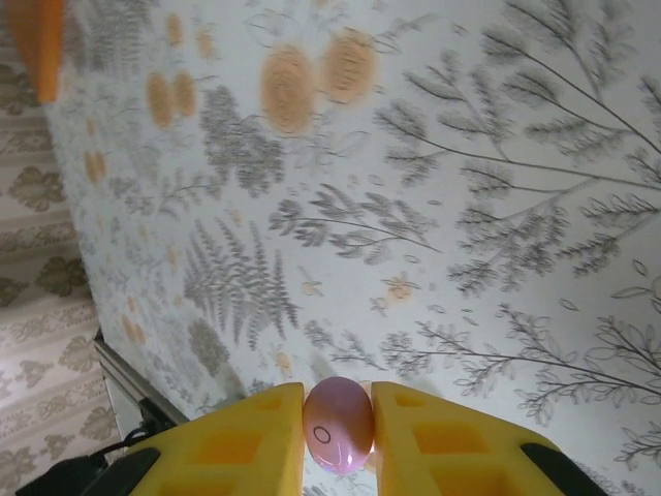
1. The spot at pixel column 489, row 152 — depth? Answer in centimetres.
13.8 centimetres
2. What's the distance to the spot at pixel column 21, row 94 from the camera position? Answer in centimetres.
57.9 centimetres
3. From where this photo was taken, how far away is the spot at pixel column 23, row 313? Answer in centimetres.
61.6 centimetres
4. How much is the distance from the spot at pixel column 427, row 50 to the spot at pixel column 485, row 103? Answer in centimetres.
3.0 centimetres
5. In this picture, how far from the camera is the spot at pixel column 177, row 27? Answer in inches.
10.1 inches
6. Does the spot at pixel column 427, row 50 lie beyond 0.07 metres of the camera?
yes
